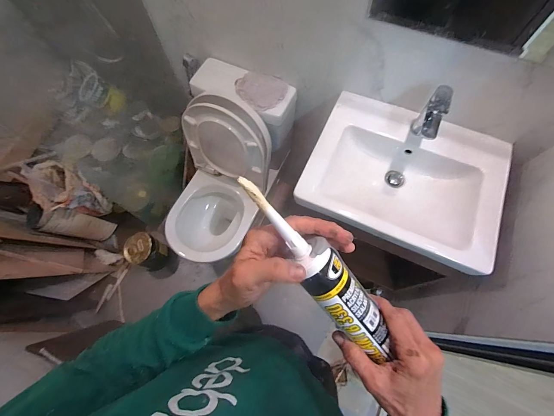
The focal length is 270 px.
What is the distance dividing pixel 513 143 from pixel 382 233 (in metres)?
0.51

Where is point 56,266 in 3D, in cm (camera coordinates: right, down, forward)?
(-106.6, 28.4, 129.4)

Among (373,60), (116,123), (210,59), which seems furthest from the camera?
(116,123)

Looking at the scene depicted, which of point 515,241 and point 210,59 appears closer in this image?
point 515,241

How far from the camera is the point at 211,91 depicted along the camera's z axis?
3.382ft

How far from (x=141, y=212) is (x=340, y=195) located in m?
1.23

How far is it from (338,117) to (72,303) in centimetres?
157.0

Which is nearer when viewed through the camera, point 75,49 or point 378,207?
point 378,207

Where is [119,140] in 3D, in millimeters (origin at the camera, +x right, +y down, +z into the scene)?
(-1032, -442, 1753)

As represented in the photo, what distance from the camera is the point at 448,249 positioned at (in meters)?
0.72

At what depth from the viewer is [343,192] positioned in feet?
2.76

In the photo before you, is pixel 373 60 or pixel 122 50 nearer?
pixel 373 60

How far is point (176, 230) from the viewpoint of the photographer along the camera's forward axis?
1.29m

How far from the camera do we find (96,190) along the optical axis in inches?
52.85

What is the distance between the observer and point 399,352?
288mm

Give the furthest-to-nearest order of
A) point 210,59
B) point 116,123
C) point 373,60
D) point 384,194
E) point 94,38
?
1. point 116,123
2. point 94,38
3. point 210,59
4. point 384,194
5. point 373,60

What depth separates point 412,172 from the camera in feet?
2.91

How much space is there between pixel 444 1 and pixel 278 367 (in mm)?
1601

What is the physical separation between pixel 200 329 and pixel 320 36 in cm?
86.1

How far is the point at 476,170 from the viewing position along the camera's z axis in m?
0.78

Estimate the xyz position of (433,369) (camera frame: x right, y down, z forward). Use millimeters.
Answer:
(165, 171, 282)

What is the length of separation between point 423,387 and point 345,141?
70.2cm

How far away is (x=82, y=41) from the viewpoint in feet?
4.32
